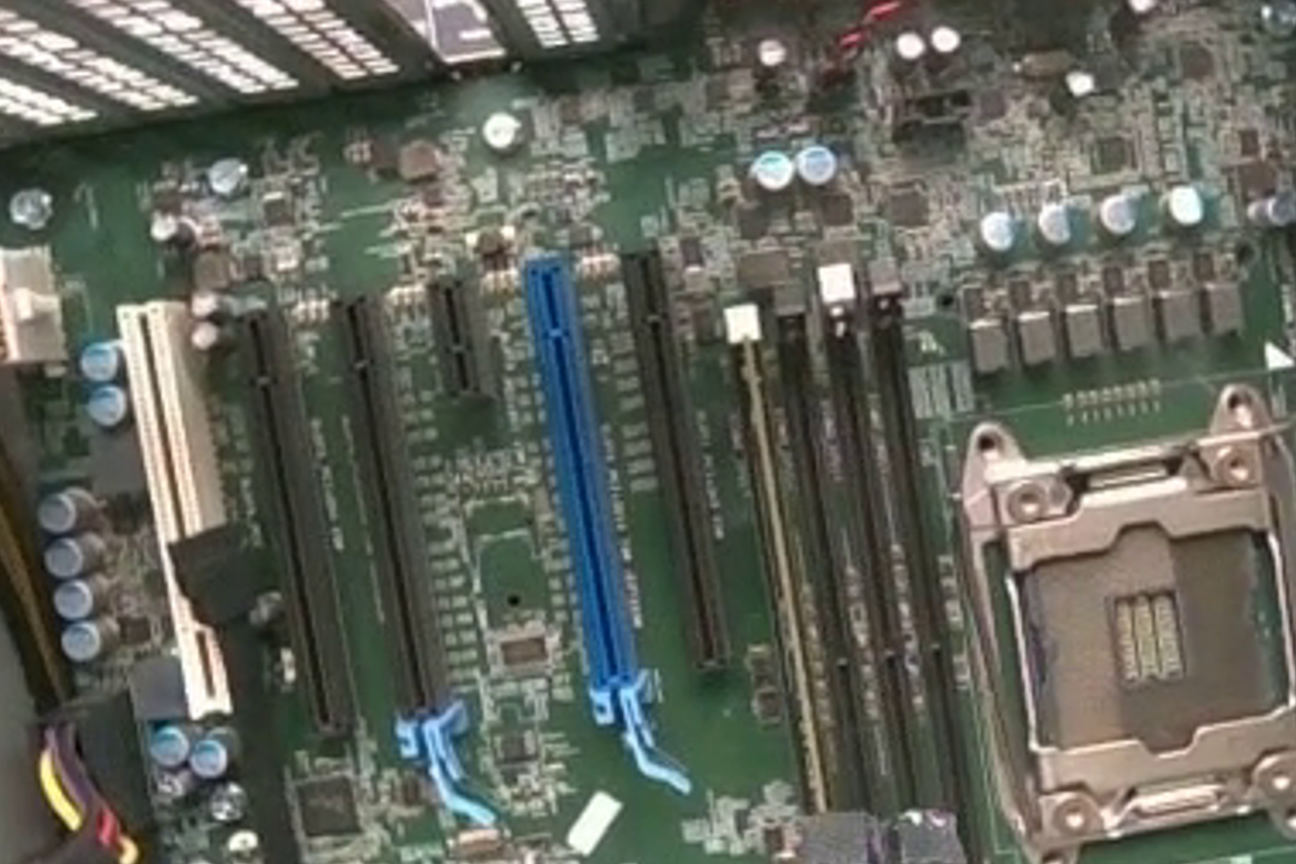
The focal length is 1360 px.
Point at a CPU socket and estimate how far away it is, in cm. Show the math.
Position in the image: (1140, 577)
Opposite edges: (1115, 451), (1175, 827)
Size in pixels = sqrt((1175 - 1115)^2 + (827 - 451)^2) = 381 px
True size ≈ 8.5 cm
Distance = focal length * true size / size in pixels = 1360 * 8.5 / 381 = 30.3 cm
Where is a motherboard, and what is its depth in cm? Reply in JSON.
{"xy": [1181, 320], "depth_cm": 29.3}
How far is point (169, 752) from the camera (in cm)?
28.4
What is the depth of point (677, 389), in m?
0.286
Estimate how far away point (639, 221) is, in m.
0.293
